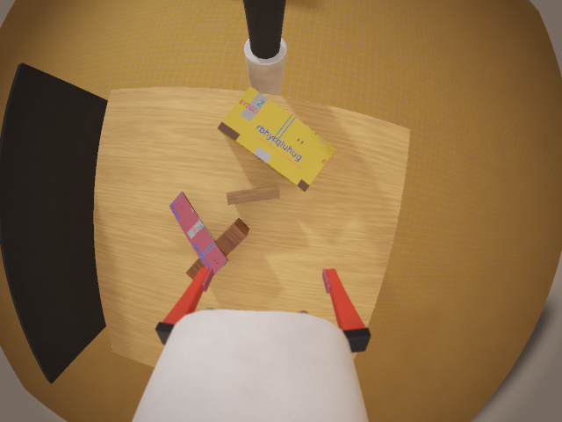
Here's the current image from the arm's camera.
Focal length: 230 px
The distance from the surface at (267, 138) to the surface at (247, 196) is 4.2 inches.
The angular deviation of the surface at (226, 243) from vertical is 90°.
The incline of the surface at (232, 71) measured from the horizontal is 0°.
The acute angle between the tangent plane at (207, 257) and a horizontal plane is 29°.
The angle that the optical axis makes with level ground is 82°.
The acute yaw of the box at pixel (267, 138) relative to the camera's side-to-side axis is 36°.
